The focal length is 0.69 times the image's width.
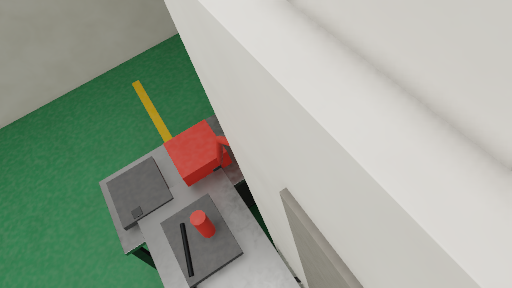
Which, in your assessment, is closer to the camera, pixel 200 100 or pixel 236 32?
pixel 236 32

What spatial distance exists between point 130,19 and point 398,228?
4.88m

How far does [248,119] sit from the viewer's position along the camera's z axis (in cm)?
76.7

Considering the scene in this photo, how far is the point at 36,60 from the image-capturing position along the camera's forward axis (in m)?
4.33

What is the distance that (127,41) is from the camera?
4.77 m

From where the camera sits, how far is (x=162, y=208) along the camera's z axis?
2.57 meters

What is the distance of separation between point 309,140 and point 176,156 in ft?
7.45

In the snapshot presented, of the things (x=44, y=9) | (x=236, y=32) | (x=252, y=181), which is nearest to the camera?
(x=236, y=32)

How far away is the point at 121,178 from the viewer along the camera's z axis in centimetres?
276.3

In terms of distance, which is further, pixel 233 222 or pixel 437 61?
pixel 233 222

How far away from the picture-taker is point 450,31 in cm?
30.2

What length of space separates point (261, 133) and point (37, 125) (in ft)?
15.59

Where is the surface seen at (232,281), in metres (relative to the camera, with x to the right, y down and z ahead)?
(-0.143, 0.839, 2.182)

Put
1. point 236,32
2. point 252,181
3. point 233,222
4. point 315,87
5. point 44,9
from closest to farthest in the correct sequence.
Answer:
point 315,87 → point 236,32 → point 252,181 → point 233,222 → point 44,9

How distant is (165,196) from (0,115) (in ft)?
10.93

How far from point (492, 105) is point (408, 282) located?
9.22 inches

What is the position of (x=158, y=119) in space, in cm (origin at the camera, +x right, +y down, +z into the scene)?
(-114.4, -28.7, 419.7)

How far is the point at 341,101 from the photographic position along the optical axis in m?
0.41

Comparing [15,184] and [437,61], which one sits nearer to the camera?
[437,61]

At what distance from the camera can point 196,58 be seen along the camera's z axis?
94.8 cm

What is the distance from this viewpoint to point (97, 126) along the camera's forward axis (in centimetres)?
433.9

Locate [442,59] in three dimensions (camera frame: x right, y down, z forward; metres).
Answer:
(0.170, -0.077, 0.327)

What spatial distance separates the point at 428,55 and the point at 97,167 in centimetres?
412.9
